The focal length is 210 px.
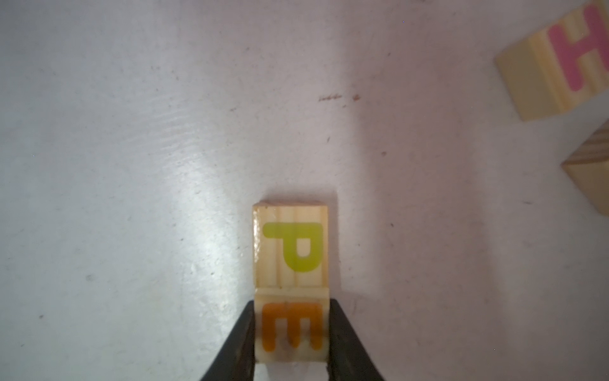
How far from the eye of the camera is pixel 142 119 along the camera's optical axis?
9.3 centimetres

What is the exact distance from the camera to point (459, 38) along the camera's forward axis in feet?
0.305

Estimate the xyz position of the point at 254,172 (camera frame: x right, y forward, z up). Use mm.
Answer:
(-19, 95, 7)

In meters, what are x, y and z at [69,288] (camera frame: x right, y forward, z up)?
(-0.103, 0.097, -0.042)

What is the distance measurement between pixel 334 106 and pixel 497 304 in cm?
11.5

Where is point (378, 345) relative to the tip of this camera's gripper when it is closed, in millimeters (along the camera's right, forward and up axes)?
(38, 5, -18)

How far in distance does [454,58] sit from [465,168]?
45 mm

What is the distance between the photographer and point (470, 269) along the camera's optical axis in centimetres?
9.9

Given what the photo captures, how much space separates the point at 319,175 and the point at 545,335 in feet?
0.420

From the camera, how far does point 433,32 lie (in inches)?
3.65

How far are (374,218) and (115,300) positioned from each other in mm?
123

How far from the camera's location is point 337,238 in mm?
97

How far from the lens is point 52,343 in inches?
3.87

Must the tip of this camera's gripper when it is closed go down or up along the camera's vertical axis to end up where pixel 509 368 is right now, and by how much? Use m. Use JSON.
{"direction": "down", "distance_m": 0.028}

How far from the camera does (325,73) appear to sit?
93 millimetres

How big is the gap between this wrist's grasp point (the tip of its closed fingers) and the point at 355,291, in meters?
0.028

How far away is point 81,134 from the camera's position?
0.093 meters

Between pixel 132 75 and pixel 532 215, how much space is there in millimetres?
188

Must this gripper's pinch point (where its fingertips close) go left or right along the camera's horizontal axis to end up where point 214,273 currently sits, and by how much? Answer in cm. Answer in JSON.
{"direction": "left", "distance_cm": 3.8}

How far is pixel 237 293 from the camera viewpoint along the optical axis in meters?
0.098

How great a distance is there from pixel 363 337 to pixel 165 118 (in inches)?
5.09

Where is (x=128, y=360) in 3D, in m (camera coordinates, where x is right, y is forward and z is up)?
(-0.078, 0.099, -0.074)
